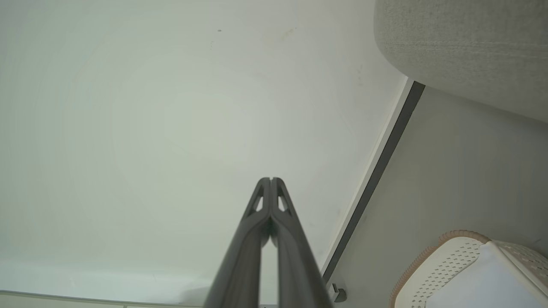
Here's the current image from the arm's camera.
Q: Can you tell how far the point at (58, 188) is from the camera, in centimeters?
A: approx. 66 cm
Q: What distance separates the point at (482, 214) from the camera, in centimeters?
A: approx. 42 cm
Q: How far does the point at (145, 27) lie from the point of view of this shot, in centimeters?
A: approx. 48 cm
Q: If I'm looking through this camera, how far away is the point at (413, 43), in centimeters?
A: approx. 24 cm
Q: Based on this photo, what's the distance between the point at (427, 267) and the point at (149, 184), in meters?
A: approx. 0.79 m
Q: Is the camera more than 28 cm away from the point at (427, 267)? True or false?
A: true
